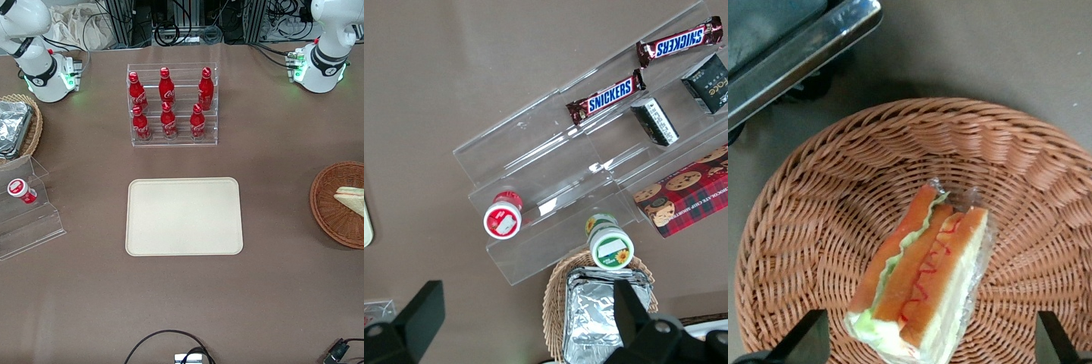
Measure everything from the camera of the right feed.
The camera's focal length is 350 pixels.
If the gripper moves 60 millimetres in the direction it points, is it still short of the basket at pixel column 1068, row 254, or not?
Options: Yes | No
Yes
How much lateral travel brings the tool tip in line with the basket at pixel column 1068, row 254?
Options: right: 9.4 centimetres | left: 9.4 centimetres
right: 9.4 centimetres
